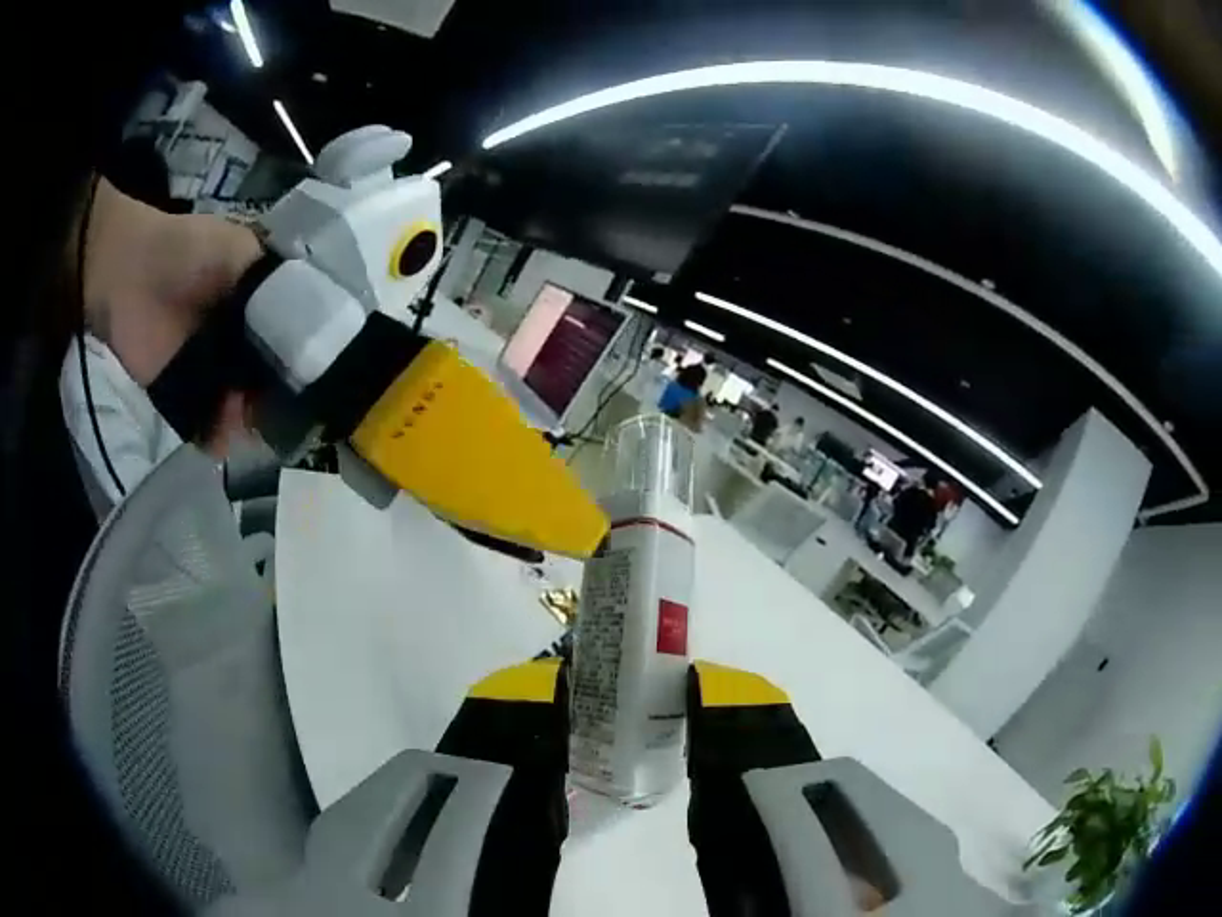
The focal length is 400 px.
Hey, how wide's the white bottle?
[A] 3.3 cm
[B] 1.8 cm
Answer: [A] 3.3 cm
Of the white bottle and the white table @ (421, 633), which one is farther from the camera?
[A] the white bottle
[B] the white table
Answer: [B] the white table
